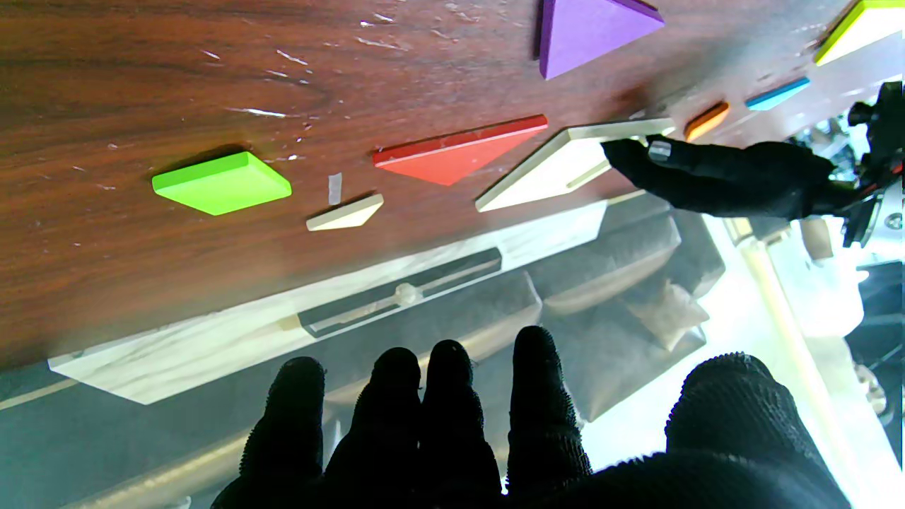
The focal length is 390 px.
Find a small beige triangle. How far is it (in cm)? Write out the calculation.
Location: (345, 214)
Endpoints: (311, 231), (382, 204)
Apparent size = sqrt((382 - 311)**2 + (231 - 204)**2) = 76 px
Real size ~ 6.5 cm
Distance from the camera = focal length * real size / apparent size = 390 * 6.5 / 76 = 33.4 cm
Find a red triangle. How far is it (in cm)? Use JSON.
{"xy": [459, 150], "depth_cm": 27.0}
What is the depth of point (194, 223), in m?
0.26
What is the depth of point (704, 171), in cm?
30.3
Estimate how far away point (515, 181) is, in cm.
40.6
